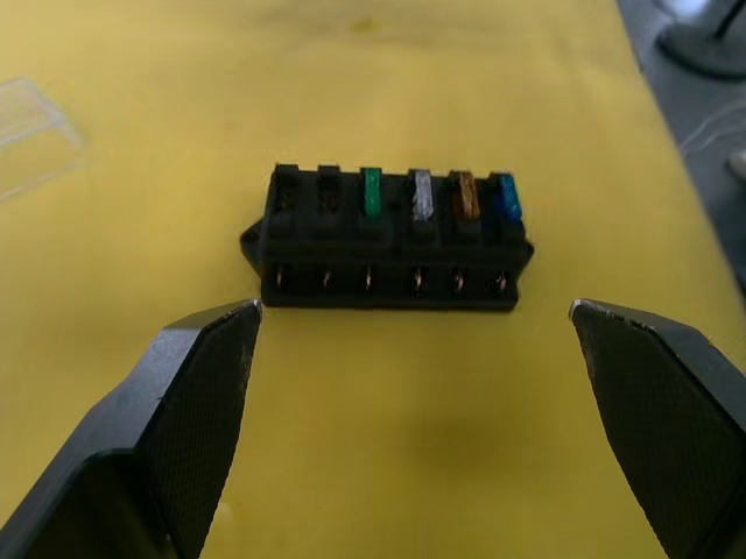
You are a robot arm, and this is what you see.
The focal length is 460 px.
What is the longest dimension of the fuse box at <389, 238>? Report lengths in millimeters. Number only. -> 105
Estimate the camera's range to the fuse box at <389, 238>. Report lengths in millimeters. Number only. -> 158
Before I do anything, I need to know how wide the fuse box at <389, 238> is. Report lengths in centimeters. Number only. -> 4.9
